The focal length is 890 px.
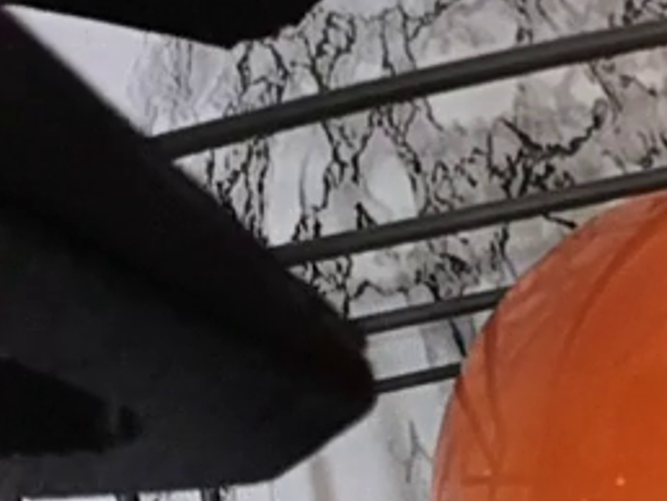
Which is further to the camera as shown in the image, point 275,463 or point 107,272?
point 275,463

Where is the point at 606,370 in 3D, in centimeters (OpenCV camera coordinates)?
(3.4, 1.5, 10.7)

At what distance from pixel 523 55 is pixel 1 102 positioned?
168 millimetres

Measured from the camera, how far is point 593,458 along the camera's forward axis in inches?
4.02

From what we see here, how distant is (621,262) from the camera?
11.9 centimetres

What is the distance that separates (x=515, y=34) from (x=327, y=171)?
52 mm

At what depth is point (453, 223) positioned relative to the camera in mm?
180

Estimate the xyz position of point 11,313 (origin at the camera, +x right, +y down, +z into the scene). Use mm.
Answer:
(-15, 3, 40)

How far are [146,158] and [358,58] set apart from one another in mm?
160

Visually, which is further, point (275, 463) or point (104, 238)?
point (275, 463)

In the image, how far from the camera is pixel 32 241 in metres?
0.04

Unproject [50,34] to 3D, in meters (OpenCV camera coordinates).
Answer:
(-0.073, -0.053, 0.214)

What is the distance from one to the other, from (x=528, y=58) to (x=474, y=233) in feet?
0.14

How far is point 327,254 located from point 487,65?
0.177 ft

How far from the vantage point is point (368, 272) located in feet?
0.59

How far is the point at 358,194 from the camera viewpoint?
0.611ft

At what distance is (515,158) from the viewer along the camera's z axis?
0.18 metres

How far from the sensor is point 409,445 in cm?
17.0

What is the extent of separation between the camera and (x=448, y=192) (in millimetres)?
183
